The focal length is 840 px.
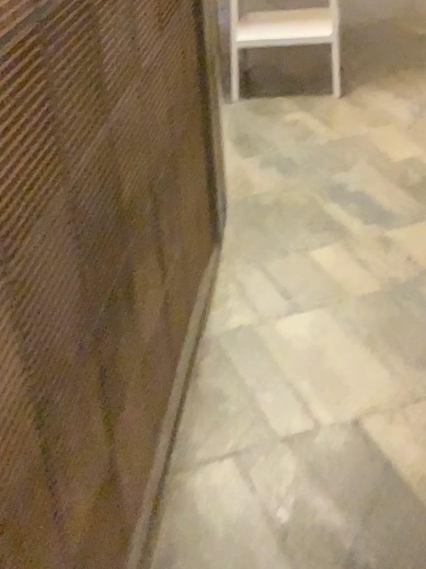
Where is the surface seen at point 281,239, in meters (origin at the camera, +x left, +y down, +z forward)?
(-0.22, -0.15, 2.74)

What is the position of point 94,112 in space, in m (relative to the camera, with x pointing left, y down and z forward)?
(0.20, -0.29, 1.41)

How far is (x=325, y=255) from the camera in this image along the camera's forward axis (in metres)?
2.63

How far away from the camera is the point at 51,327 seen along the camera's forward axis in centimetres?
118

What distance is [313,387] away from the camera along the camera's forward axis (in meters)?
2.10

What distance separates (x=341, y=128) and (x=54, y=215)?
2.50 metres

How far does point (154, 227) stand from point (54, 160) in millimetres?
725

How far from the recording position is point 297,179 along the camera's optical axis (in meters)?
3.11

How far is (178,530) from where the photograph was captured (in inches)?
68.3

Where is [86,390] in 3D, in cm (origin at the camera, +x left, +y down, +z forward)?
(21, 18, 140)

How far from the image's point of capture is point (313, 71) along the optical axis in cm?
415

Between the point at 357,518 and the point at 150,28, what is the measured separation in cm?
113

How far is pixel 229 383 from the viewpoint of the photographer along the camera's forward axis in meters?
2.13

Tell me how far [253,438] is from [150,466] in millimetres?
261

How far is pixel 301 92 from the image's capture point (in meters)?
3.94

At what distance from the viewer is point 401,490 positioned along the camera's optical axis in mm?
1790
